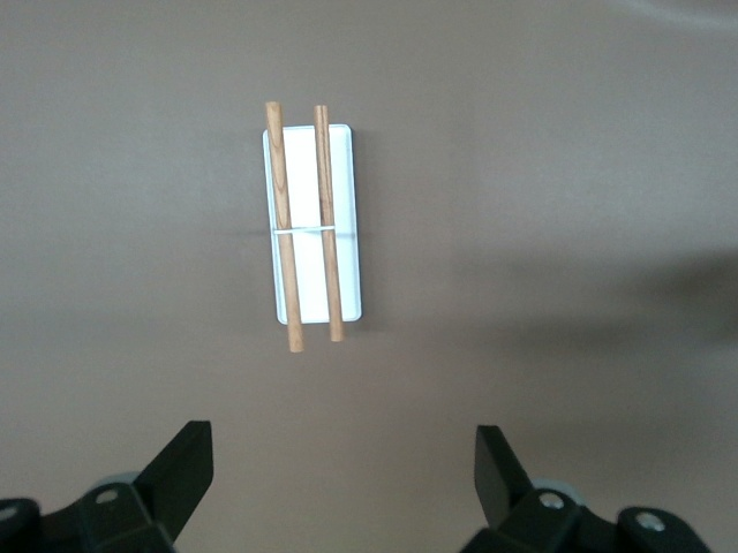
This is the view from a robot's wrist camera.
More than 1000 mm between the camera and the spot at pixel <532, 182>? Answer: Nope.
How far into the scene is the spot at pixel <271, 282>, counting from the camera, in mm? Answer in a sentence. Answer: The camera is 567 mm from the spot at pixel <271, 282>.
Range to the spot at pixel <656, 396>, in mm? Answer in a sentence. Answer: It's 598 mm away.
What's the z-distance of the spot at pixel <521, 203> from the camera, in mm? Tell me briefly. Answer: Maybe 559 mm.
